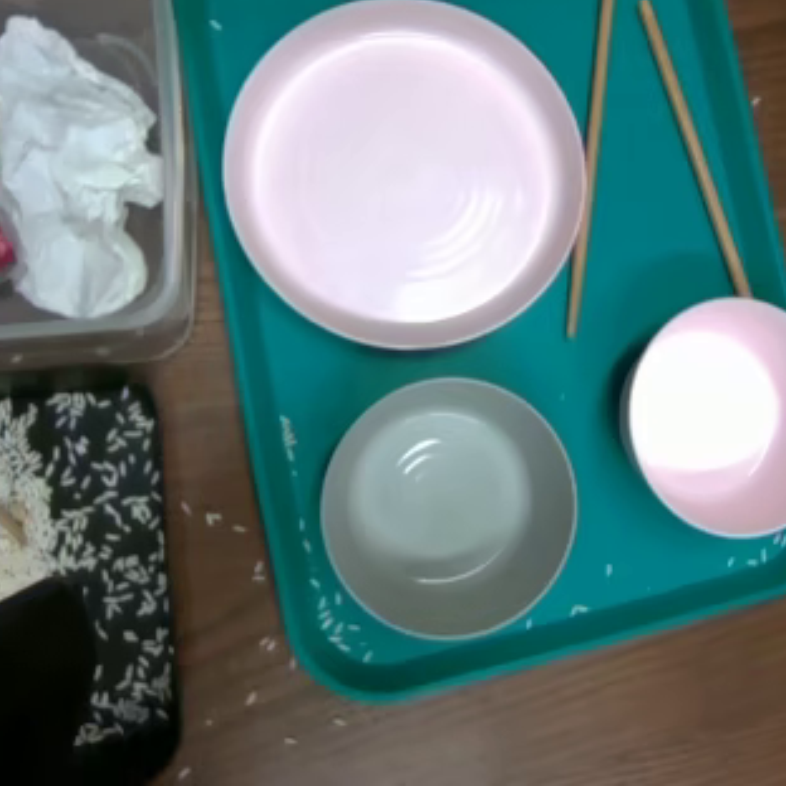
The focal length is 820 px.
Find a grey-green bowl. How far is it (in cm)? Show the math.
Position in the image: (449, 482)
Edges: (448, 379), (448, 638)
Size in the image = 638 - 379 = 259 px
Real size ~ 12.4 cm
Depth = focal length * real size / size in the image = 820 * 12.4 / 259 = 39.3 cm
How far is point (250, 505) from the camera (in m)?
0.410
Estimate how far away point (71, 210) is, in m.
0.378
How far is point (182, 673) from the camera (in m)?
0.396
